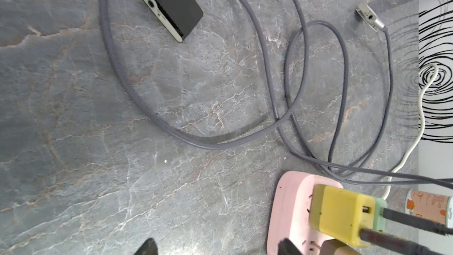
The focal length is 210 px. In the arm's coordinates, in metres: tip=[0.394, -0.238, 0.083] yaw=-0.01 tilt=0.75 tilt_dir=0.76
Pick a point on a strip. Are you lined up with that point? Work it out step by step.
Strip: pixel (286, 207)
Where the gripper would land if it went straight down: (163, 201)
Gap right in the image ≈ 0.121 m
Gap up in the image ≈ -0.021 m
Image right, in the arm's axes = (cos(yaw), sin(yaw)) = (cos(-0.01), sin(-0.01)) = (1.000, -0.010)
Image up, in the arm's axes = (-sin(yaw), cos(yaw)) = (0.010, 1.000)
Move = gap right × image right + gap up × image up = 0.121 × (1.000, -0.010) + (-0.021) × (0.010, 1.000) = (0.121, -0.022) m
Goal = tip + move = (0.394, -0.238) + (0.121, -0.022) = (0.515, -0.260) m
Length of the move = √(0.121² + (-0.022)²) = 0.123 m
Lined up (within 0.02 m)? 0.123 ≥ 0.02, so no
